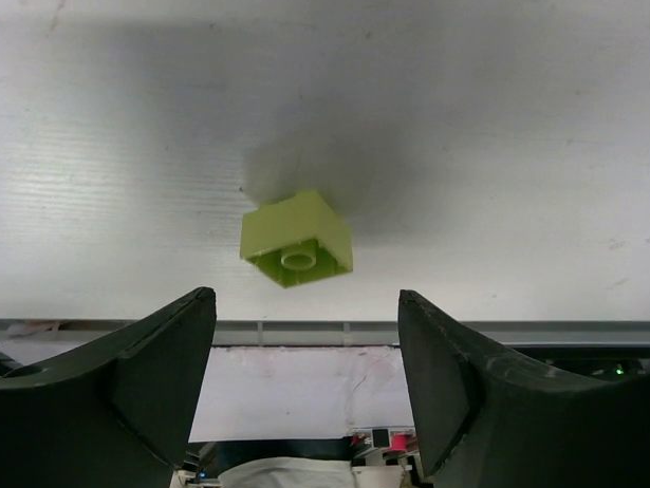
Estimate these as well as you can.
Input: the camera and the point at (365, 26) less than 5.1 inches apart? (Y/N)
Output: Y
Input: What is the distance between the camera and the point at (576, 231)?
Output: The point at (576, 231) sits about 7.3 inches away.
Input: What is the direct line distance between the point at (576, 231) and the point at (639, 31)?
Output: I'd say 3.9 inches.
